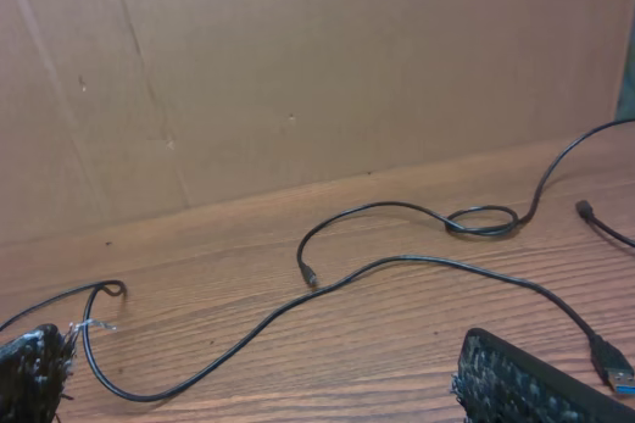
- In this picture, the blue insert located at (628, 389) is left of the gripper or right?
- Right
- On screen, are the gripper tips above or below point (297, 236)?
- Below
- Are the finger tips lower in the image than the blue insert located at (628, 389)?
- No
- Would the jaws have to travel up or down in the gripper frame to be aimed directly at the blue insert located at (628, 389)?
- Down
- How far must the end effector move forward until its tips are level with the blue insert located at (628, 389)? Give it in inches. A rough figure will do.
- 4in
